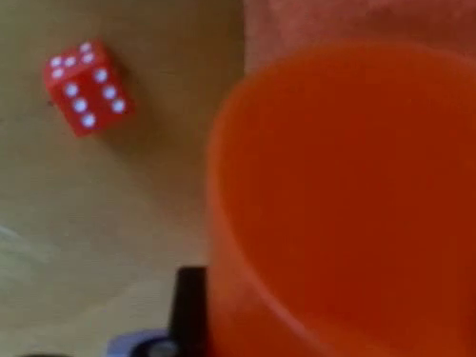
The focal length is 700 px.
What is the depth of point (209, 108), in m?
0.177
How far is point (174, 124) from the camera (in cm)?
17.7
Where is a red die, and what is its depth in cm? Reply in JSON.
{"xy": [84, 87], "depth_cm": 15.0}
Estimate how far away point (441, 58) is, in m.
0.138
